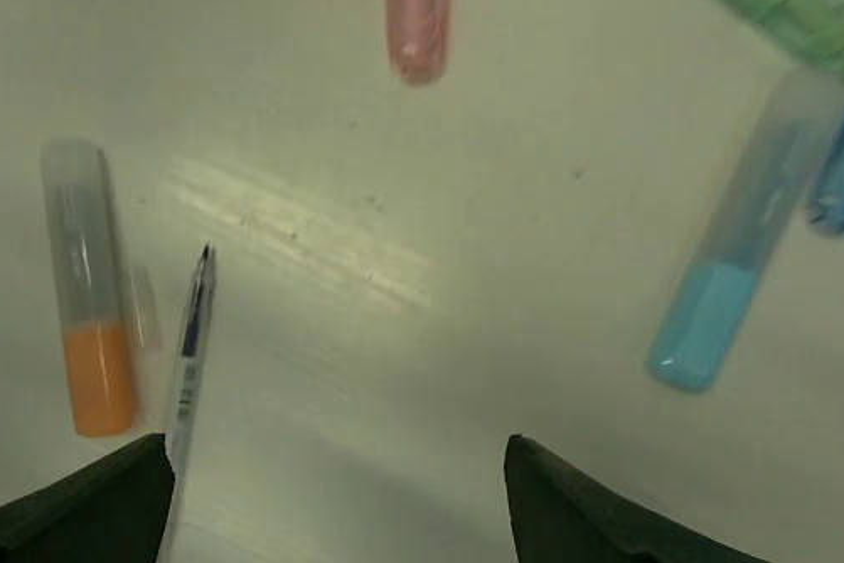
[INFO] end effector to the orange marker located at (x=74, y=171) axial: 5.8 in
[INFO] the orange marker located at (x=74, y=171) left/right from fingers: 4.3 in left
